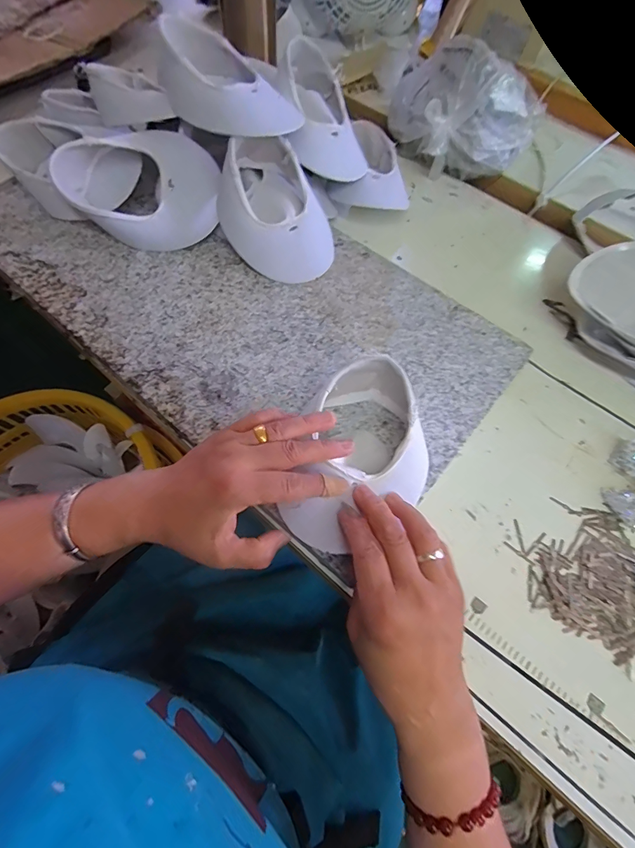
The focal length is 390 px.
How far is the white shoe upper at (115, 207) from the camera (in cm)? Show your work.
Edge pixels: (50, 177), (219, 177)
True size: about 18.1 cm
Size in pixels = 219 - 50 = 169 px
Distance = focal length * true size / size in pixels = 390 * 18.1 / 169 = 41.8 cm
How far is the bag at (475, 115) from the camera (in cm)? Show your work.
Edge pixels: (413, 65), (511, 163)
True size: about 17.9 cm
Size in pixels = sqrt((511 - 413)^2 + (163 - 65)^2) = 139 px
Distance = focal length * true size / size in pixels = 390 * 17.9 / 139 = 50.2 cm
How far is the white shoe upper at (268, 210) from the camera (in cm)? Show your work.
Edge pixels: (230, 138), (303, 283)
True size: about 17.4 cm
Size in pixels = sqrt((303 - 230)^2 + (283 - 138)^2) = 162 px
Distance = focal length * true size / size in pixels = 390 * 17.4 / 162 = 41.9 cm
